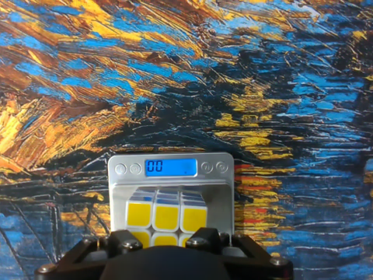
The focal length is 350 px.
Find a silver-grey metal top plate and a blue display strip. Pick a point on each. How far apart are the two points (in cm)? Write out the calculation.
Silver-grey metal top plate: pixel (123, 180), depth ~ 29.4 cm
Blue display strip: pixel (170, 166), depth ~ 29.3 cm
Difference in the image plane ~ 4.2 cm
Depth difference = 29.4 - 29.3 = 0.1 cm
Straight-line distance = sqrt(difference in the image plane**2 + depth difference**2) = sqrt(4.2**2 + 0.1**2) = 4.2 cm
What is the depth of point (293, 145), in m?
0.30
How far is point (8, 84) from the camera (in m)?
0.29
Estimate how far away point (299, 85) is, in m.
0.29
